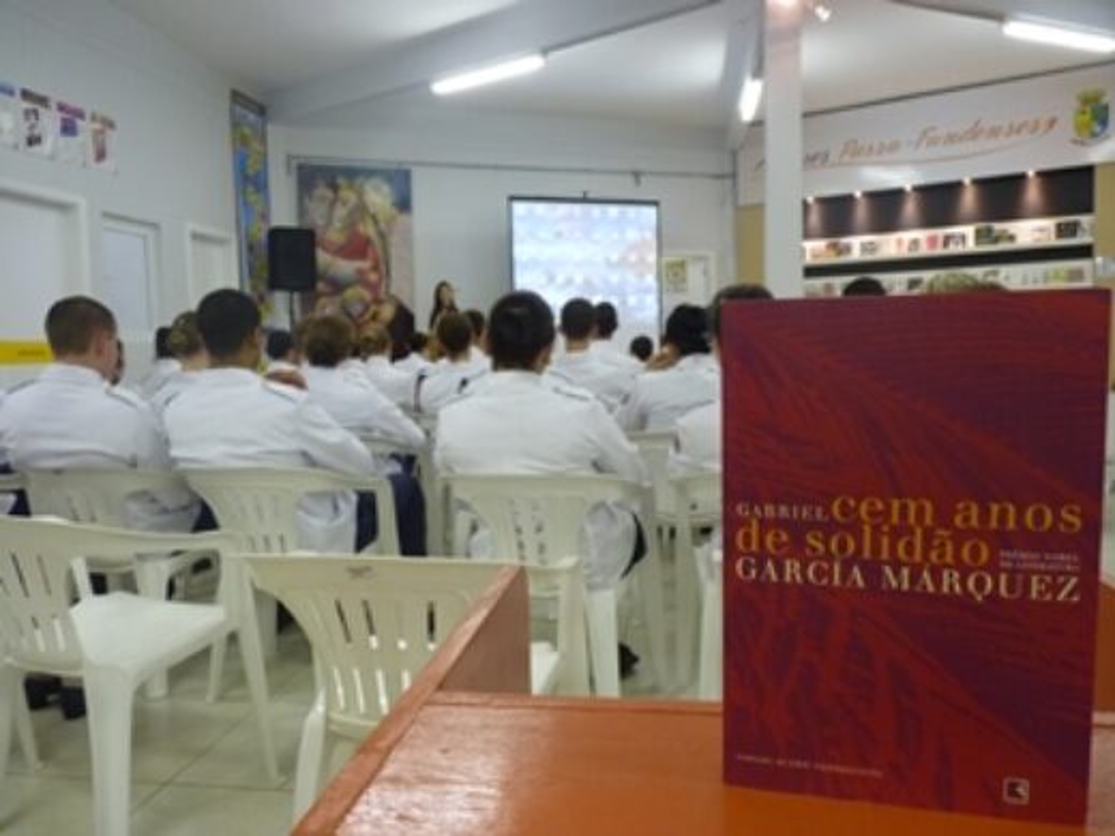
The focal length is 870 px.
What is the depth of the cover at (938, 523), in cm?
36.0
